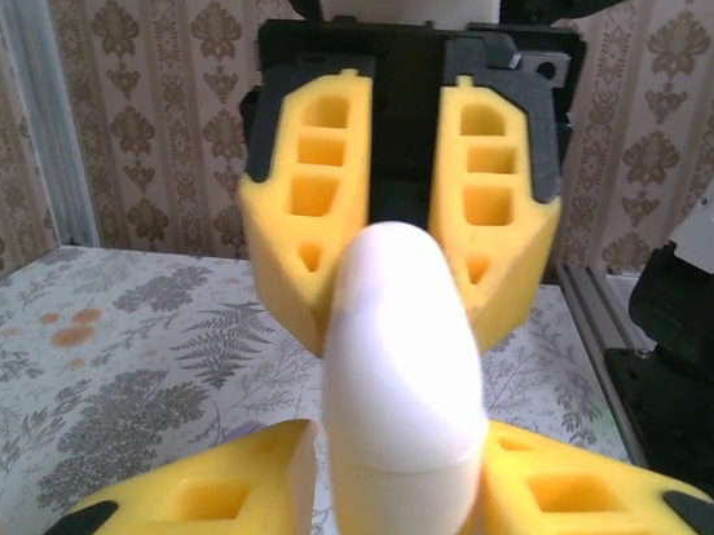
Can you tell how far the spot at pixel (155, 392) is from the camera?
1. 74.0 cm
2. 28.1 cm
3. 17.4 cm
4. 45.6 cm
4.
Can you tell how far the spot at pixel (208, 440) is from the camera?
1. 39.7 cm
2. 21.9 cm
1.
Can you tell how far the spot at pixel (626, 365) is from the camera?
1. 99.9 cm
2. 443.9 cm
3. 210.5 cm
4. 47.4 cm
4.
